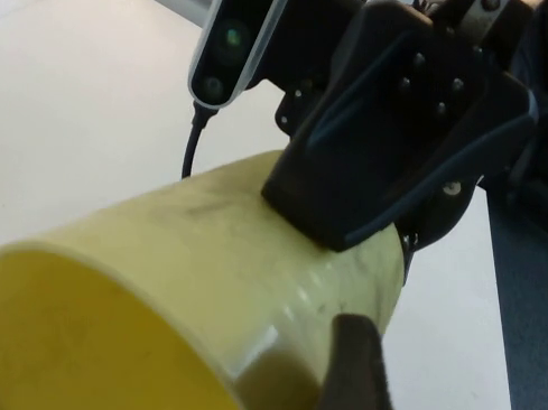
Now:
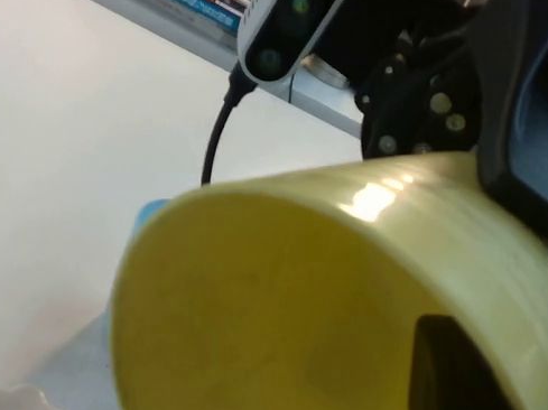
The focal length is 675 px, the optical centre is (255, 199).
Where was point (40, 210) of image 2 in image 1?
[77, 190]
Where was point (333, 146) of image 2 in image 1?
hidden
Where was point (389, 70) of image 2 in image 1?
moved
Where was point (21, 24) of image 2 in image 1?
[92, 22]
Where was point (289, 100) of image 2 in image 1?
hidden
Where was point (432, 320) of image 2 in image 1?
on the gripper
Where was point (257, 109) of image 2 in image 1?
hidden
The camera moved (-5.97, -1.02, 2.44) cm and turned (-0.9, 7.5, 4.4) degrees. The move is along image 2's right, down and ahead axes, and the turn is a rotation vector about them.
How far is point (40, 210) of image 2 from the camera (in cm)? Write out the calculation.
Same point in image 1: (77, 190)
Lens distortion: small
Corrected for the turn = (77, 190) rotated by (0.9, -7.5, -4.4) degrees = (-22, 197)
Parallax in x = -22 - 40 = -62 px
Pixels from centre = -22 - 255 = -277 px
Depth = (focal length * move right - pixels from centre * move ahead) / parallax = (675 * (-5.97) - (-277) * 2.44) / (-62) = (-4029.75 - (-675.88)) / (-62) = -3353.87 / (-62) = 54.1 cm
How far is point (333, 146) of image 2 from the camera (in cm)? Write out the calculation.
Same point in image 1: hidden, so can't triangulate
Depth ≈ 93.9 cm
